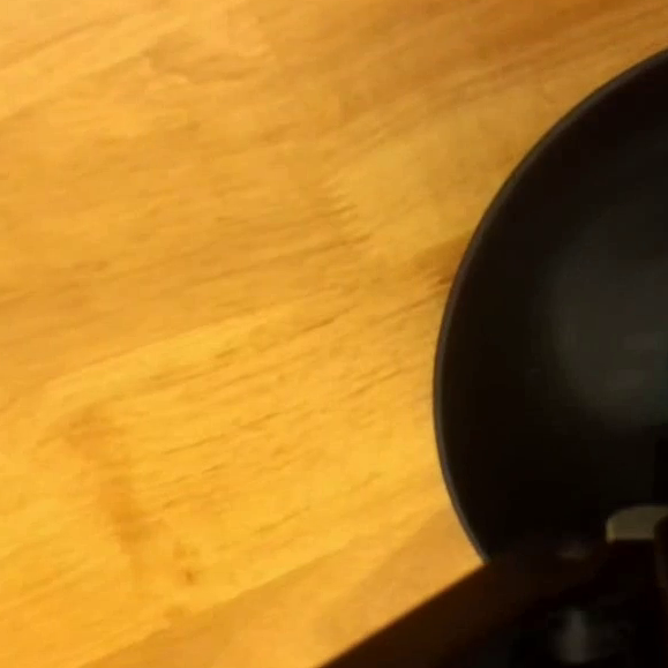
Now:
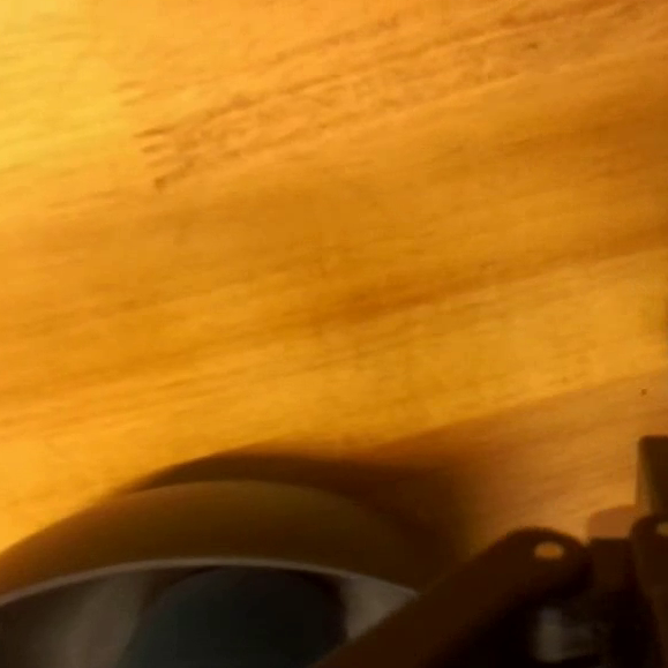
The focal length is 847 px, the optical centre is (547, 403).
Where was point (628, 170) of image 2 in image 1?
out of view
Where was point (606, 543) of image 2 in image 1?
on the gripper
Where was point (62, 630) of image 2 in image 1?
[556, 277]
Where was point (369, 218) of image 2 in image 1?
out of view
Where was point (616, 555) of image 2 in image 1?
on the gripper
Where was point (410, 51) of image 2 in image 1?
out of view
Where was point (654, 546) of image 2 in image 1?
on the gripper
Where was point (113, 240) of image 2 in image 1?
out of view
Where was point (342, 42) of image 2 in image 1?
out of view
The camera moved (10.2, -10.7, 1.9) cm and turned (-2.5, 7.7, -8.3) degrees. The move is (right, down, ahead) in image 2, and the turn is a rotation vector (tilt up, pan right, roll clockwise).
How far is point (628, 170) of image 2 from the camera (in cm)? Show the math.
Match in image 1: out of view, so can't triangulate
Depth by eye: about 20.6 cm
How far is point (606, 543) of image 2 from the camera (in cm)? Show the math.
Match in image 1: it moves with the camera, so can't triangulate
Depth by eye: about 13.3 cm
